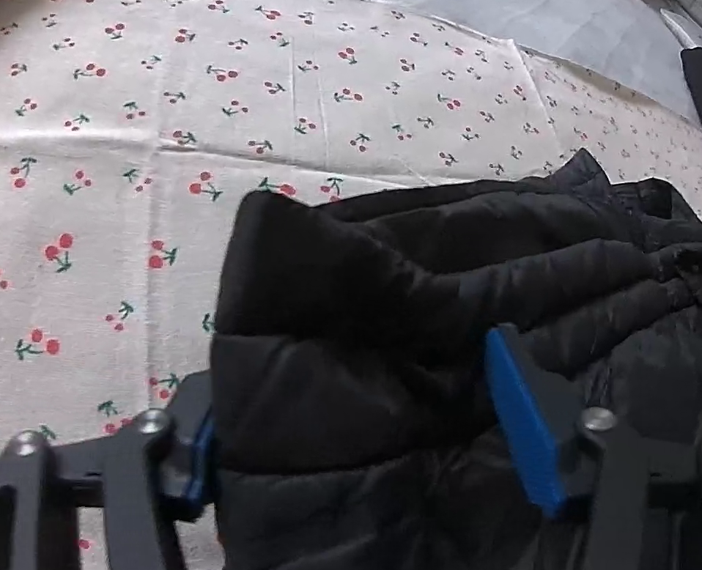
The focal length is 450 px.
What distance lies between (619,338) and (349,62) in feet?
0.75

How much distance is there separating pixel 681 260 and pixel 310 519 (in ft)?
0.72

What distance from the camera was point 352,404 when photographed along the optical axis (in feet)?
0.35

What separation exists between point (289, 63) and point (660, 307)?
0.25m

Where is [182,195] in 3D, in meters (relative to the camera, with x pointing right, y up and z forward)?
(-0.078, 0.039, 0.192)

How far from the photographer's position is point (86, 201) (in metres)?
0.17

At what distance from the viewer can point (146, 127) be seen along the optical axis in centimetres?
19.7

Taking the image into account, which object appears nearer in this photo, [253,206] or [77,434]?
[253,206]

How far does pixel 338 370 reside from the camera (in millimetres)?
107

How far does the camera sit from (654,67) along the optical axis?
0.58 meters

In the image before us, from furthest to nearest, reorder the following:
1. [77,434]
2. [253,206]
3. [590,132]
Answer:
1. [590,132]
2. [77,434]
3. [253,206]

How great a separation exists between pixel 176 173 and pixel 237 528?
161 millimetres

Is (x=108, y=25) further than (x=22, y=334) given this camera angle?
Yes

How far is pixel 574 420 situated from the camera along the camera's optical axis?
0.08m

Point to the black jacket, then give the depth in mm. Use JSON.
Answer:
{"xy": [463, 345], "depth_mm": 132}

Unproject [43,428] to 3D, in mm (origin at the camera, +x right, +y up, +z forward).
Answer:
(-115, -59, 134)

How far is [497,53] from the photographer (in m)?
0.35

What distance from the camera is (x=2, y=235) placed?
14.9 cm
